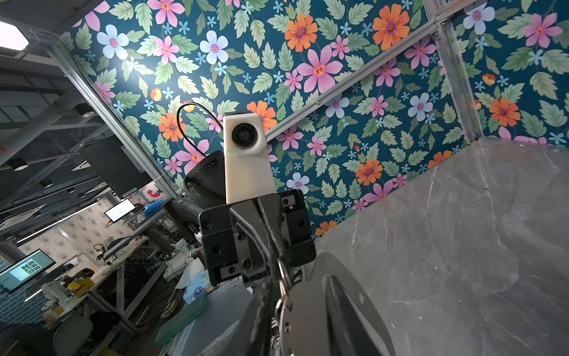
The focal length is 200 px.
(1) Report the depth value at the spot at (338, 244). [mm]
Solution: approximately 640 mm
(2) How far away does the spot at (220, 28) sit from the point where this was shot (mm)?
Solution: approximately 614 mm
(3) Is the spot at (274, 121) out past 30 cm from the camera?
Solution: yes
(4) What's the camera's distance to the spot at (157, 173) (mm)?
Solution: approximately 685 mm
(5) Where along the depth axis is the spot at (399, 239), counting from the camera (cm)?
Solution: approximately 52.9 cm
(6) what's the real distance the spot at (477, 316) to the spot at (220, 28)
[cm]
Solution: approximately 87.7 cm
